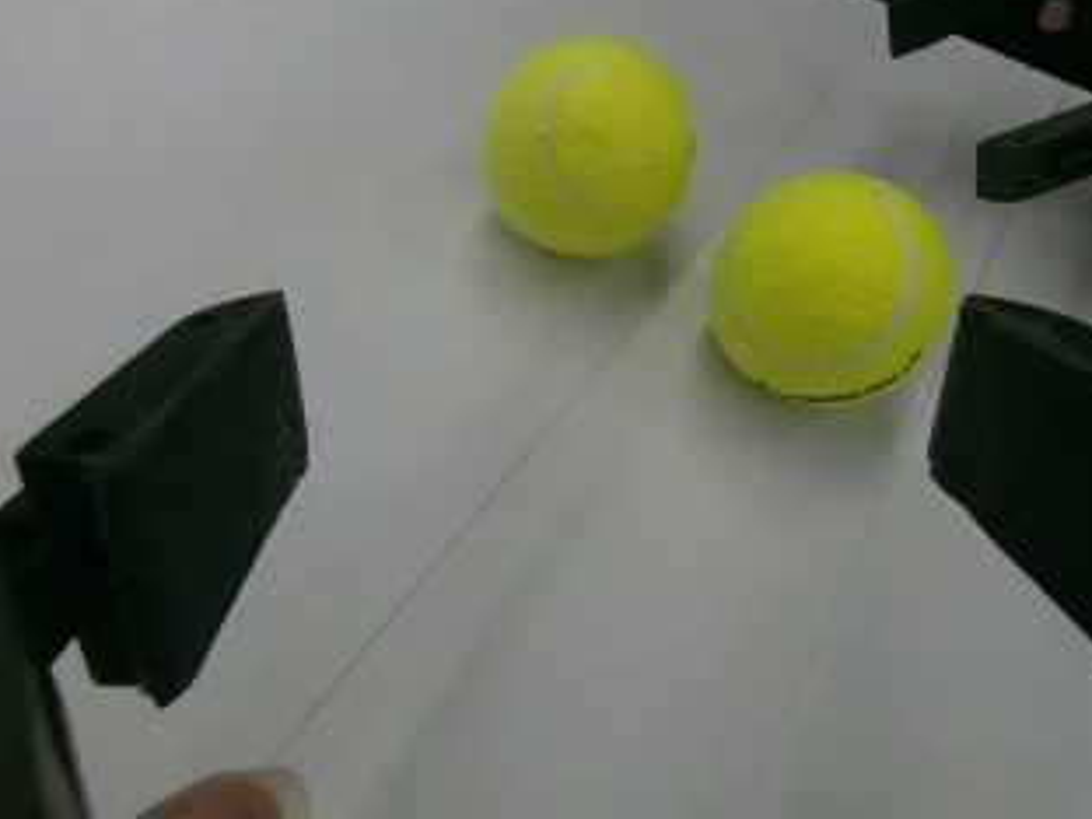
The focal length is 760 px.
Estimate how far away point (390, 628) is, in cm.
18.0
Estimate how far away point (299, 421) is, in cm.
9.8
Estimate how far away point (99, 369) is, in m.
0.21
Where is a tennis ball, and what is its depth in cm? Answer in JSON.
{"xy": [589, 127], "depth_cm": 20.9}
